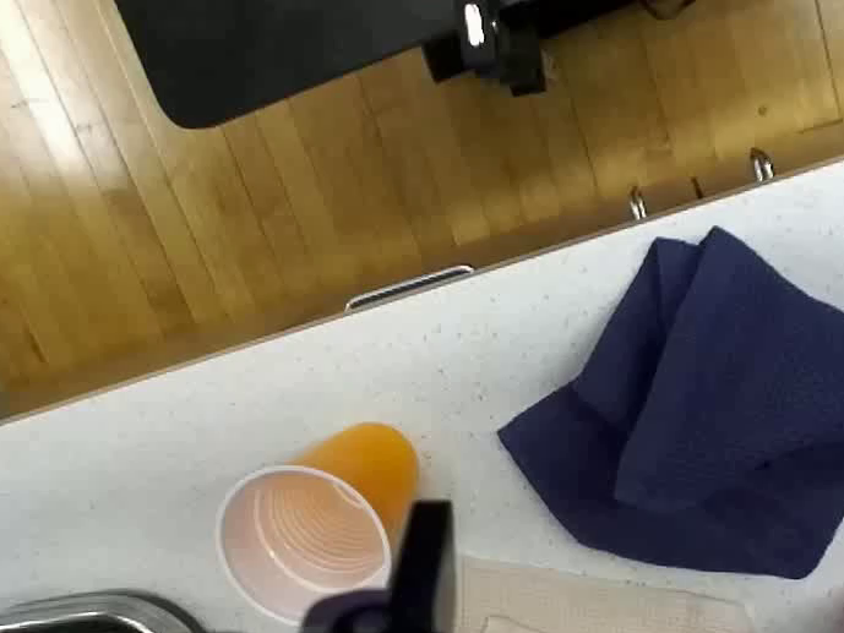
Let me know the depth of the dark blue cloth at 751,392. I need it in centimeters. Roughly is fine. -> 46 cm
How wide is the dark blue cloth at 751,392, so I know how far to open the claw (centimeters)? Roughly is fine. -> 17 cm
Measure the straight-line distance from the folded beige cloth at 617,626 to the dark blue cloth at 751,392. I need it in centimeters. Roughly is fine. -> 19 cm
